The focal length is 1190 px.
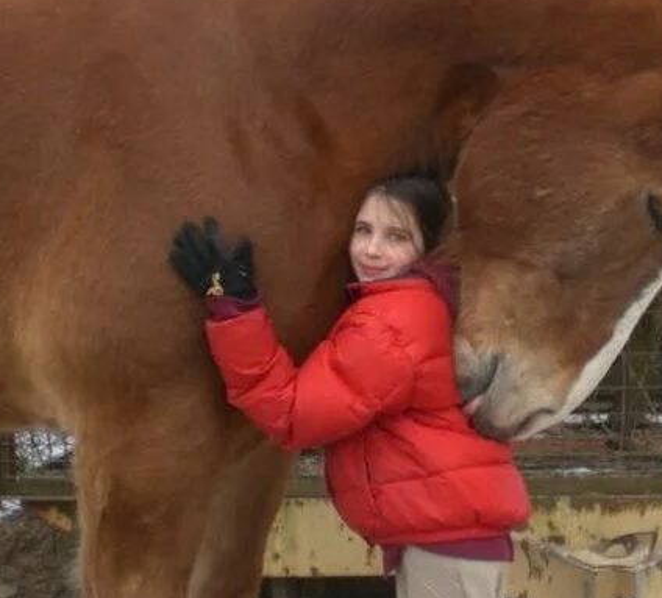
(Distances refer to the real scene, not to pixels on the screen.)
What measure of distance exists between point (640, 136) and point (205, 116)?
78 centimetres

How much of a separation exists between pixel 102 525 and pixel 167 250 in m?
0.56

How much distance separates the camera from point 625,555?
3962mm

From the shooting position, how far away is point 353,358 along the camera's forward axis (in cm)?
217

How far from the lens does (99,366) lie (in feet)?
7.13

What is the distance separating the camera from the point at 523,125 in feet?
7.06

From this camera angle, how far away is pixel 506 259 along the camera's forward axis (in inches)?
85.5

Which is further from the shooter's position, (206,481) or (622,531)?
(622,531)

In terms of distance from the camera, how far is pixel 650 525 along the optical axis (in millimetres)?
4156

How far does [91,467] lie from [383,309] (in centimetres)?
63

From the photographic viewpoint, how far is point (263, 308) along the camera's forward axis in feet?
7.00

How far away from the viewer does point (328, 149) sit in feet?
7.32

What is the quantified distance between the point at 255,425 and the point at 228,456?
0.08 meters

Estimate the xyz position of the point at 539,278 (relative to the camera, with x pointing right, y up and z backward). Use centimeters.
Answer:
(37, 4, -215)

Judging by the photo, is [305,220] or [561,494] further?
[561,494]

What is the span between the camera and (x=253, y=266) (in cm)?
215

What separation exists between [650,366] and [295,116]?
2.99 m

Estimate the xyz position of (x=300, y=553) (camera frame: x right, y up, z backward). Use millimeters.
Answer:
(-109, -909, -4247)

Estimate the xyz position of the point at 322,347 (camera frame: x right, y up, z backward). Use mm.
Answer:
(-16, -90, -2220)

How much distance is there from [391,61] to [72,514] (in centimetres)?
276
